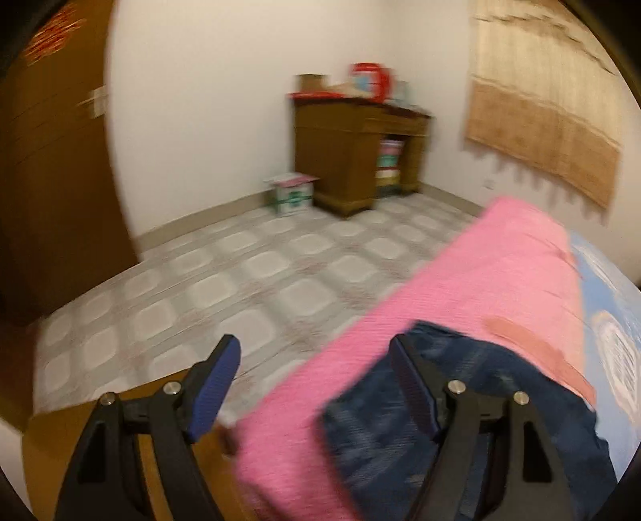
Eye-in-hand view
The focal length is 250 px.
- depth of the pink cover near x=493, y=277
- It's about 35.6 cm away.
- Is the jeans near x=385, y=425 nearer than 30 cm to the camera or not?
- yes
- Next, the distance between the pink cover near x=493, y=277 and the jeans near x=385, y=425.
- Estimated: 33.7 cm.
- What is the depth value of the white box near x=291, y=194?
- Looks like 154.9 cm.
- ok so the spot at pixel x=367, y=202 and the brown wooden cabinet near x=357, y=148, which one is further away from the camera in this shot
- It's the spot at pixel x=367, y=202.
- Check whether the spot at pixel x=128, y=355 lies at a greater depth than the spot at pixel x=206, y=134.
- no
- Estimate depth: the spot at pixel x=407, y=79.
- It's roughly 170.1 cm from the lens.
